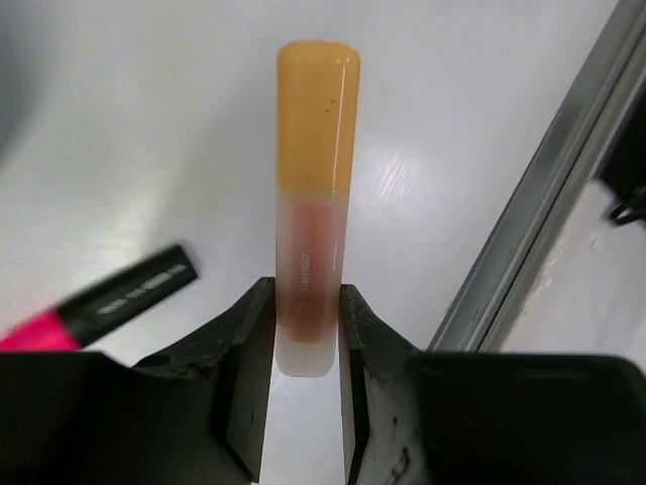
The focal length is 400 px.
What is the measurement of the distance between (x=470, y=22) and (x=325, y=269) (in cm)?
23.9

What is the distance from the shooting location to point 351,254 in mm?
264

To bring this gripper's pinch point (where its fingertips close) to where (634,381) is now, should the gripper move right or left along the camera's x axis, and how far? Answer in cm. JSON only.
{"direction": "right", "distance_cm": 3.2}

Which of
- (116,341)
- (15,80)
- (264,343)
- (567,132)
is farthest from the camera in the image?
(567,132)

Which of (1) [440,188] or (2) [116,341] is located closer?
(2) [116,341]

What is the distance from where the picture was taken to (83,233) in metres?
0.21

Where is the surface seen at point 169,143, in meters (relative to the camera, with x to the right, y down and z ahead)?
(-0.085, -0.056, 0.218)

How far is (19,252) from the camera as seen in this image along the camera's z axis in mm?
201

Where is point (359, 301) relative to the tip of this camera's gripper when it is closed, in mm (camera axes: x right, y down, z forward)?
(17, 0, -30)

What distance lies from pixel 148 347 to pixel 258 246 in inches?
3.40

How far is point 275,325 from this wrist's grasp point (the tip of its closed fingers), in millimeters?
20

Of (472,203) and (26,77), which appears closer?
(26,77)

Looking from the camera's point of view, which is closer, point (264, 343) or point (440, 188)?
point (264, 343)

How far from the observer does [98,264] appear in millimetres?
214

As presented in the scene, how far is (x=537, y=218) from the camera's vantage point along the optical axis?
1.051ft

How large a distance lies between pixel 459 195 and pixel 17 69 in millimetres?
270

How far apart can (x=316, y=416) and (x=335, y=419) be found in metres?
0.01

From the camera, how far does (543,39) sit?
293mm

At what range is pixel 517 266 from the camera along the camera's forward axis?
32.1cm

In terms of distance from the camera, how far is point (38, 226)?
0.20 meters

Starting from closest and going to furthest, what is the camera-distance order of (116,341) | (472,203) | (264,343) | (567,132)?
1. (264,343)
2. (116,341)
3. (472,203)
4. (567,132)

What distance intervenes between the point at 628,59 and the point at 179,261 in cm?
39.3

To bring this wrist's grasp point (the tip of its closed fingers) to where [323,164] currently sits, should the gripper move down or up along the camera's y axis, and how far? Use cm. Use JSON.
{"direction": "up", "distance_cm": 4.0}

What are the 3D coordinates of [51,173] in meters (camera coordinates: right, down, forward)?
(-0.139, -0.037, 0.201)

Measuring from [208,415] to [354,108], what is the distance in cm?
8.5

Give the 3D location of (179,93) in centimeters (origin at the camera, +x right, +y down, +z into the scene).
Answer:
(-7.9, -8.4, 21.6)

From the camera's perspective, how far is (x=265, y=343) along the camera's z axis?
0.12 metres
